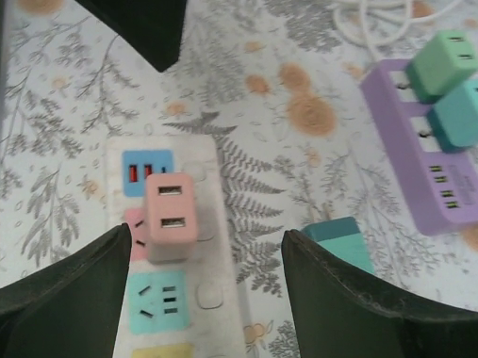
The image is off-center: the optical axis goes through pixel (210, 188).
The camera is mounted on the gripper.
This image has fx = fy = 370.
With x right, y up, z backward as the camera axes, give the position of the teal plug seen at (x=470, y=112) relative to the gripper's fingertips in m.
0.195, 0.076, -0.122
